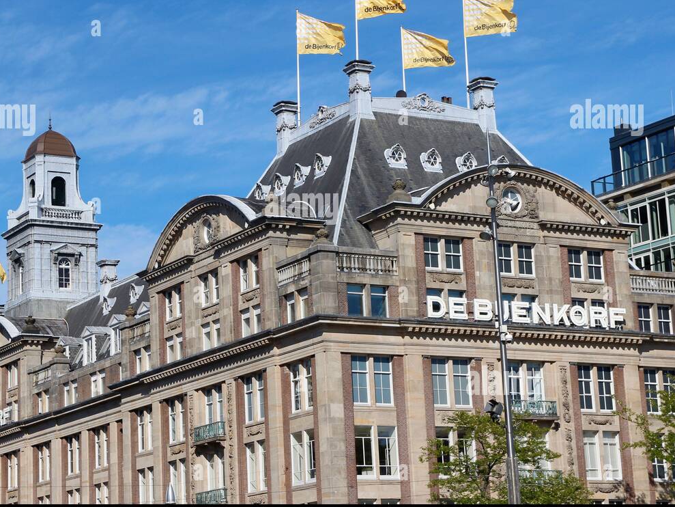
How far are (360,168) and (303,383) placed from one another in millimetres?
13065

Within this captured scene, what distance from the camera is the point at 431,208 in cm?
7300

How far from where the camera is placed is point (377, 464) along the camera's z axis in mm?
69116

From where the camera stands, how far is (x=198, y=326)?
78.9 m

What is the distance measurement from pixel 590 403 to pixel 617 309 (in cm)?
542

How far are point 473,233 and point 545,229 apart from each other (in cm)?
449

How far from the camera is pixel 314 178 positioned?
3133 inches

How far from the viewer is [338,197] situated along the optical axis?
75310 millimetres

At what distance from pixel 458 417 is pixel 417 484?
4933mm

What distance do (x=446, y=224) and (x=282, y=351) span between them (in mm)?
10547

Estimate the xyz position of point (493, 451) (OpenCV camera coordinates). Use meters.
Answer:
(6.98, 8.90, 64.85)

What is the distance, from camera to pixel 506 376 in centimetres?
4789

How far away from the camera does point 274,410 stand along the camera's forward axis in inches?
2821

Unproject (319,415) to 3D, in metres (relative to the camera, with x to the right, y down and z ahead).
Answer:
(-0.84, 7.68, 68.21)

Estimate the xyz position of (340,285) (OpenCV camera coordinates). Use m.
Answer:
(0.13, 1.56, 70.55)

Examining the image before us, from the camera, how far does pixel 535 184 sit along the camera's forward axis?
251 ft

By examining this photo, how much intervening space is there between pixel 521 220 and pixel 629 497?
50.5 feet

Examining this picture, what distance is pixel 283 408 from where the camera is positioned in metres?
71.4
